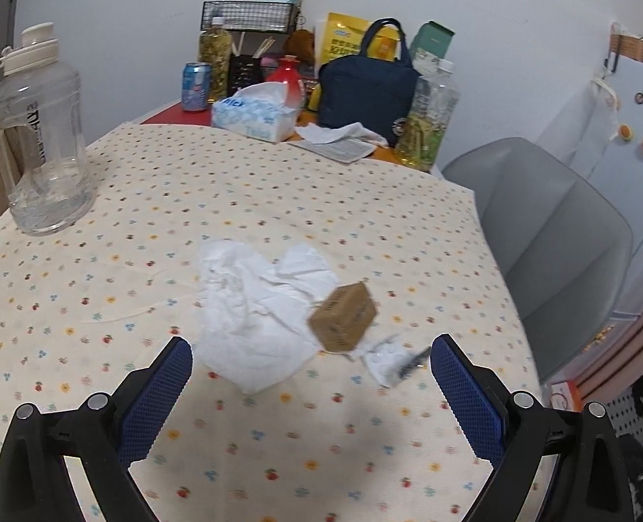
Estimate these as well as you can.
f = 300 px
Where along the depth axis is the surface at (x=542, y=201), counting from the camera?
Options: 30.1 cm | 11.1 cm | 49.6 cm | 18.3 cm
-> 49.6 cm
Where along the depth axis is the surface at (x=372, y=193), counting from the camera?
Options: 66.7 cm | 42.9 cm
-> 42.9 cm
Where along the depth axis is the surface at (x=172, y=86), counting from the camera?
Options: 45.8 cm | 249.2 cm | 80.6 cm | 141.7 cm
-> 80.6 cm
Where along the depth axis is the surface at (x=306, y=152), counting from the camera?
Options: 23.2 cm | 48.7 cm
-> 48.7 cm
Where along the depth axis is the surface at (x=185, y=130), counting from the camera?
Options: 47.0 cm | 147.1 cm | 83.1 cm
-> 47.0 cm
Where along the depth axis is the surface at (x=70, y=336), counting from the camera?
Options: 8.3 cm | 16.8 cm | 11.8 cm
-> 16.8 cm
